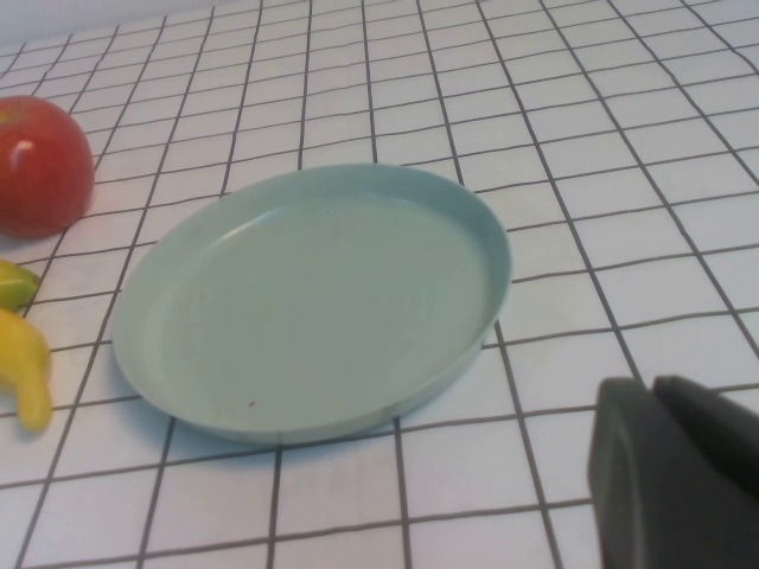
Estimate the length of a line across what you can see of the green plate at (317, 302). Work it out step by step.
Physical span ≈ 19.6 cm
Edges: (117, 354), (509, 256)
Span in pixels = √((509 - 117)² + (354 - 256)²) = 404 px
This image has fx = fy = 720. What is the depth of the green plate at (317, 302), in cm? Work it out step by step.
Depth = focal length · physical span / span in pixels = 720 · 19.6 / 404 = 34.9 cm
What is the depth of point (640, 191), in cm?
40.9
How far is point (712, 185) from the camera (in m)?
0.402
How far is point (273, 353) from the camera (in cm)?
34.8
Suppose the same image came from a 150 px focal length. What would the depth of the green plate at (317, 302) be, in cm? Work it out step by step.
Depth = focal length · physical span / span in pixels = 150 · 19.6 / 404 = 7.3 cm
